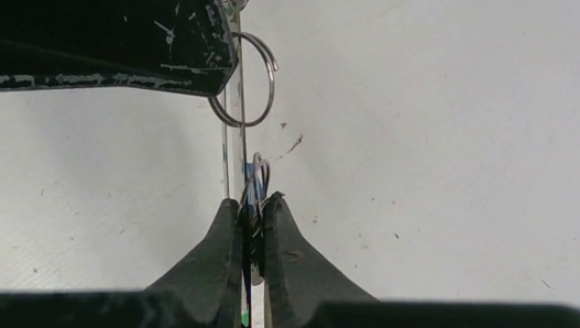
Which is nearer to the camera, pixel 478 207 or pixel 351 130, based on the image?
pixel 351 130

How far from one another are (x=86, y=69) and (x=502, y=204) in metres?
0.367

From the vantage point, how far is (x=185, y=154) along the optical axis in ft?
1.054

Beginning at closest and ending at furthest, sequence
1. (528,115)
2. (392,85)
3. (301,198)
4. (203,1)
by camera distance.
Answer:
(203,1)
(301,198)
(392,85)
(528,115)

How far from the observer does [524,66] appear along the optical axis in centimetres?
40.2

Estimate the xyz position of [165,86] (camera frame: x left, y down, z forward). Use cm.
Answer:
(2.6, -1.6, 9.8)

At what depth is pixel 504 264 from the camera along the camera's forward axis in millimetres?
380

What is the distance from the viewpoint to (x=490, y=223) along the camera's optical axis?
38.0 centimetres

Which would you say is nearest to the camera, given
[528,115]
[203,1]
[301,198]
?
[203,1]

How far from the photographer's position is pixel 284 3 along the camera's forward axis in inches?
13.79

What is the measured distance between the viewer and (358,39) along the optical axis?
363 mm

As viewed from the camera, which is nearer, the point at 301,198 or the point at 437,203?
the point at 301,198

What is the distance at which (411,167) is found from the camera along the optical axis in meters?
0.366

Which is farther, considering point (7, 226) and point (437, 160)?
point (437, 160)

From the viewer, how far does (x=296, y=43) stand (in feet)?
1.148

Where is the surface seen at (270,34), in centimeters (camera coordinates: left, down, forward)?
(1.5, -9.5, 34.5)

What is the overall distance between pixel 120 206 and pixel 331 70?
0.588ft

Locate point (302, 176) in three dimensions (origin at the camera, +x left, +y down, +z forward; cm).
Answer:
(-0.8, 0.9, 34.2)

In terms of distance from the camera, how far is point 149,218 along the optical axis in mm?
311

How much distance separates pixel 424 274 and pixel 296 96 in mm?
162

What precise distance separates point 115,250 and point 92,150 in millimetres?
67

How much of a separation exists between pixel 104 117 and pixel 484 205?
0.291m

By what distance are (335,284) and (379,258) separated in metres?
0.280
